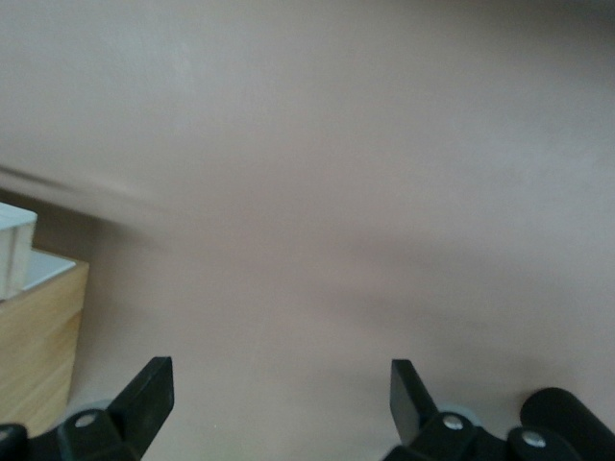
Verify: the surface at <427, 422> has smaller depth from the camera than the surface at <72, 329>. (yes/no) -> yes
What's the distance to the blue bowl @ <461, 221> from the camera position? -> no blue bowl visible
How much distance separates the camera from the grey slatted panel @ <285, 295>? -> no grey slatted panel visible
